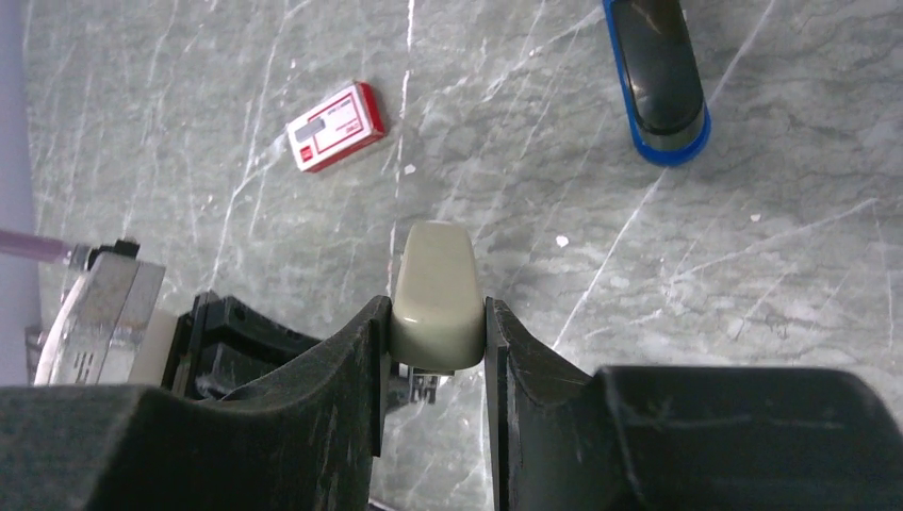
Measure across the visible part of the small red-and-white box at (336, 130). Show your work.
Actual size ≈ 4.0 cm
Edge pixels: (321, 102), (349, 154)
Size in pixels = √((349 - 321)² + (154 - 102)²) = 59 px
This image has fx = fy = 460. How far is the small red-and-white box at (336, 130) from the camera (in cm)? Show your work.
Depth = focal length × actual size / size in pixels = 460 × 4.0 / 59 = 31.2 cm
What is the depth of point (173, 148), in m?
0.415
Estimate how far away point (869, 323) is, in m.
0.213
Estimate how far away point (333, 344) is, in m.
0.105
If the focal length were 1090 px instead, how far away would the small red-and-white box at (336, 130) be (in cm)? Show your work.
Depth = focal length × actual size / size in pixels = 1090 × 4.0 / 59 = 73.9 cm
